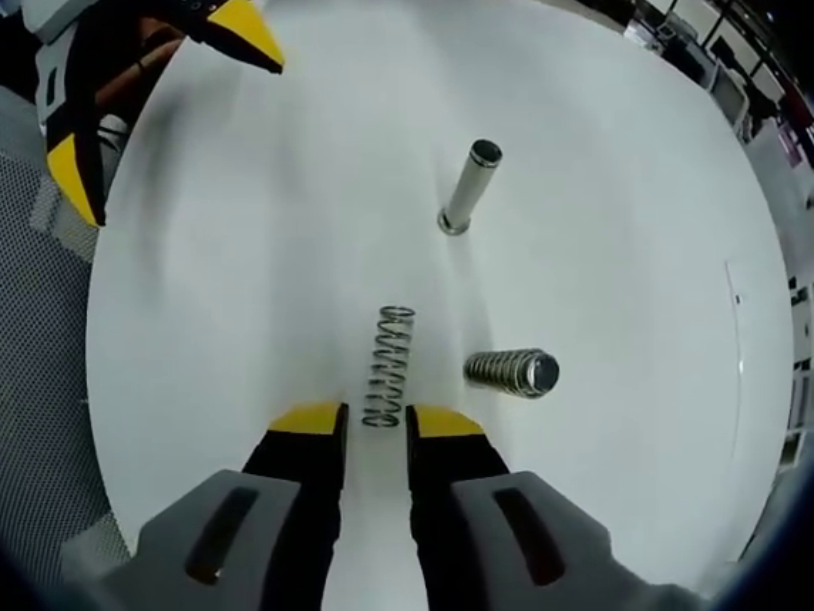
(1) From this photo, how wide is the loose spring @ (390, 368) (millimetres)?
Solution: 16 millimetres
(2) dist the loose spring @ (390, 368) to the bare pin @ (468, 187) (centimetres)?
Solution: 8.4 centimetres
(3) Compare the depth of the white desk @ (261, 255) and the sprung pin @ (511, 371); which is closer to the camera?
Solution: The sprung pin
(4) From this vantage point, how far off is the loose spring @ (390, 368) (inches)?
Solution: 5.1 inches
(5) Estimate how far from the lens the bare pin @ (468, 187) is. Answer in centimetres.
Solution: 11.1 centimetres
